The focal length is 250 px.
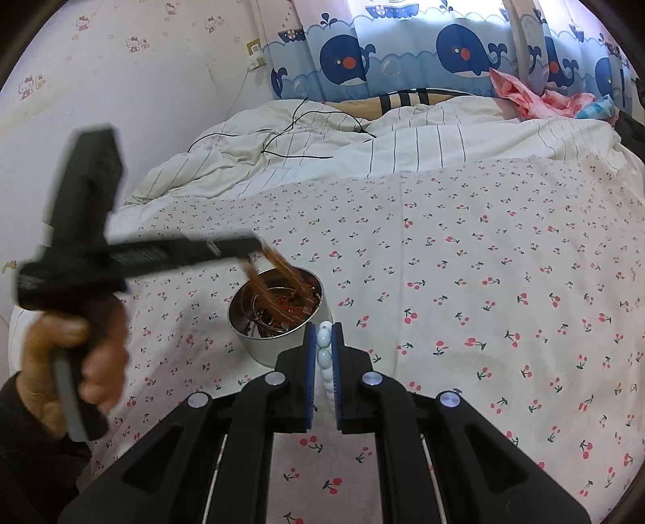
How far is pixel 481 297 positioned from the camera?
0.198m

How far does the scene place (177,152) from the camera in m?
0.789

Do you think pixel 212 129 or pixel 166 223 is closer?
pixel 166 223

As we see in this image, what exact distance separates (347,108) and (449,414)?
0.979 metres

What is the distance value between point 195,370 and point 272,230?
0.256 m

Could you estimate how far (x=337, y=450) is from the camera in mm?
151

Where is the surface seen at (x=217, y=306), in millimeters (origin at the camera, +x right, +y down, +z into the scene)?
(-141, 49, 309)

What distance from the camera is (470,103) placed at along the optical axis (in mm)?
594

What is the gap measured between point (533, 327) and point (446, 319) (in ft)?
0.282

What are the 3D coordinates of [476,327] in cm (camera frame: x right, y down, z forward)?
(13.0, 4.9, 17.8)

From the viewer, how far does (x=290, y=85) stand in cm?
83.2

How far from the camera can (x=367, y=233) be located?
13.51 inches

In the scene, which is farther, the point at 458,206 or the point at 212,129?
the point at 212,129

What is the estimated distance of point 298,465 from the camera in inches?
5.80

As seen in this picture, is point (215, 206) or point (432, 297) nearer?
point (432, 297)

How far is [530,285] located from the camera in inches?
7.14

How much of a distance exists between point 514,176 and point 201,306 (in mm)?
545

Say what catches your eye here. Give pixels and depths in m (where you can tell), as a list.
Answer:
- amber bracelet (283, 269)
- white bead bracelet (325, 354)
- tin (280, 338): 0.199 m
